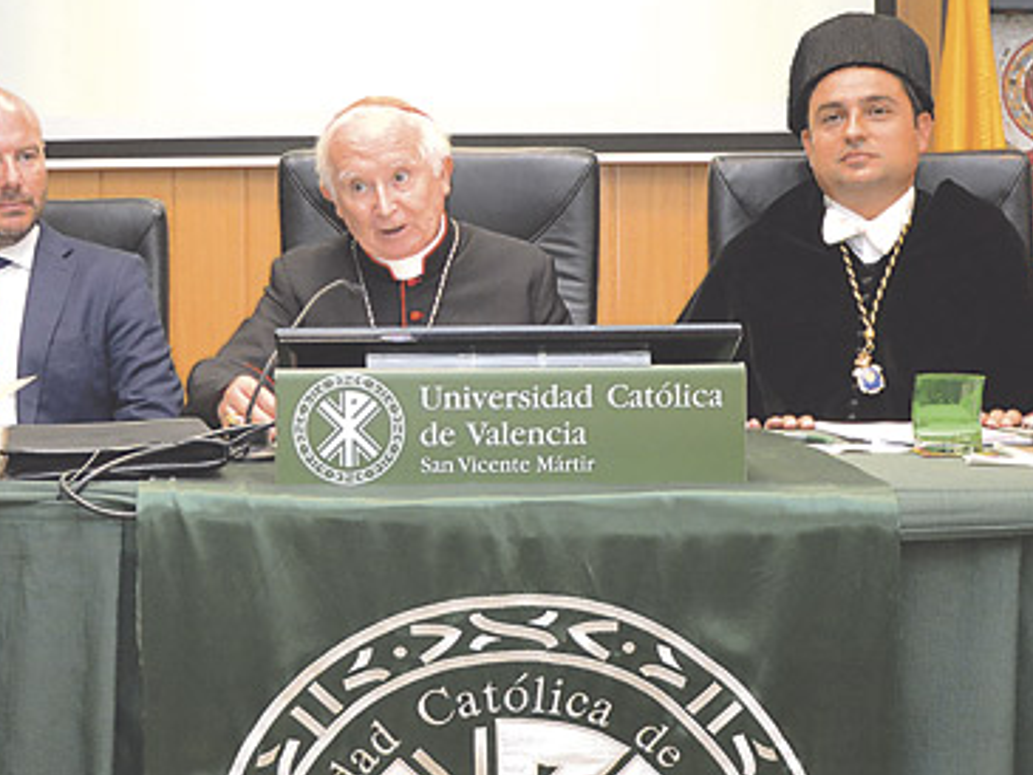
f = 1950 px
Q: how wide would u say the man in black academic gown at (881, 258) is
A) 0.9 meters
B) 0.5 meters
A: B
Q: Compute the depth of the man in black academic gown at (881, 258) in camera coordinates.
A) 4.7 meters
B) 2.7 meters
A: B
